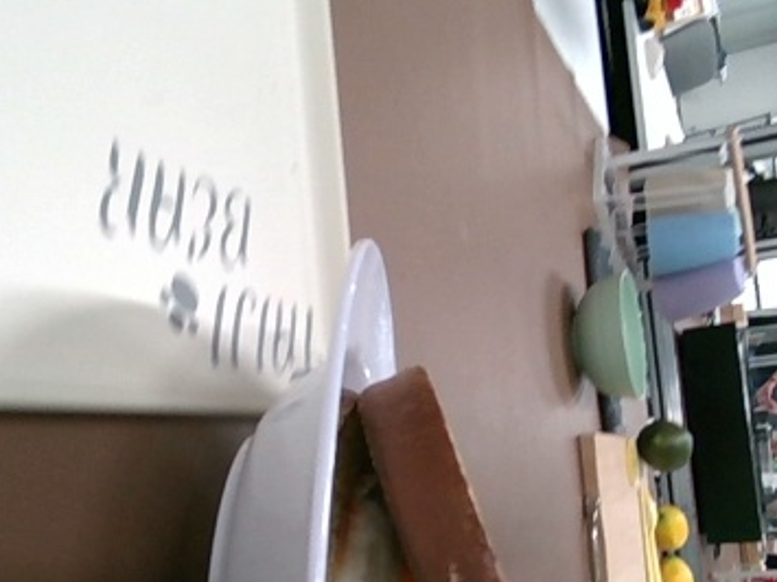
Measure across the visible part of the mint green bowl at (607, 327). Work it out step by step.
True size ≈ 11.6 cm
Edges: (602, 278), (613, 394)
Size in the image = √((613 - 602)² + (394 - 278)²) = 117 px
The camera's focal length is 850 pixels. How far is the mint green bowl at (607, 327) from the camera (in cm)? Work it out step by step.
Distance = focal length · true size / size in the image = 850 · 11.6 / 117 = 84.3 cm
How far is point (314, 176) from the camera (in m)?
0.375
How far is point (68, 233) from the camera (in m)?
0.239
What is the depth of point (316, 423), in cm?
17.5
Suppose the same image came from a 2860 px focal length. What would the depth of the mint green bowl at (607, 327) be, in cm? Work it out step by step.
Distance = focal length · true size / size in the image = 2860 · 11.6 / 117 = 283.6 cm
